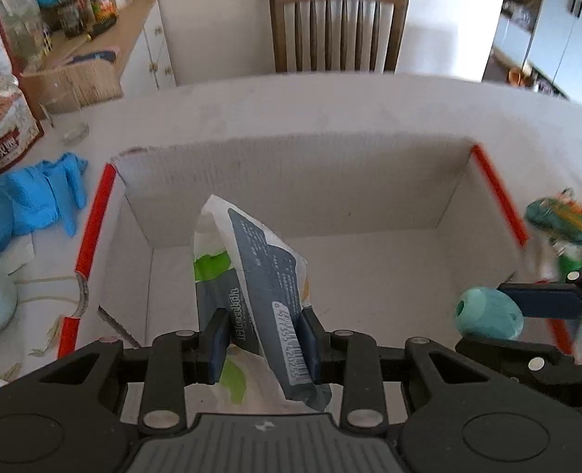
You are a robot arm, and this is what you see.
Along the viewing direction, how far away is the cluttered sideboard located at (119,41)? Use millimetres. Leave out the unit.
559

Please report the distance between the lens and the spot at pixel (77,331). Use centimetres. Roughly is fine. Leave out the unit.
15

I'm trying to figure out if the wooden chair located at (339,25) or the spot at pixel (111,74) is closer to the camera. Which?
spot at pixel (111,74)

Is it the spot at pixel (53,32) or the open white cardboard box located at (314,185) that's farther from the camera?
spot at pixel (53,32)

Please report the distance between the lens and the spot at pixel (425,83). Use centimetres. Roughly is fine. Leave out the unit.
49

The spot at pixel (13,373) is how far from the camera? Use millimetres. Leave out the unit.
220

